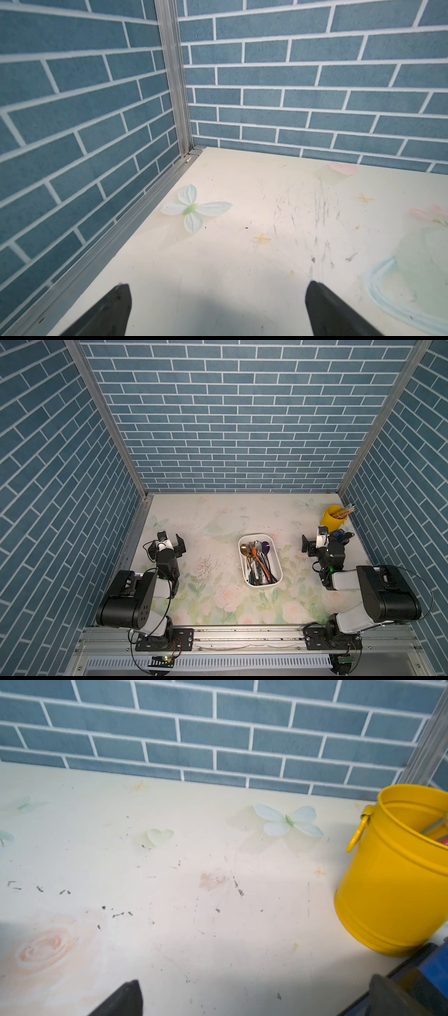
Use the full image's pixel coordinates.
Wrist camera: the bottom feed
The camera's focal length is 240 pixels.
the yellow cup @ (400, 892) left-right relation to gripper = right
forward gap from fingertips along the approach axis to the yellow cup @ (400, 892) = 3.7 inches
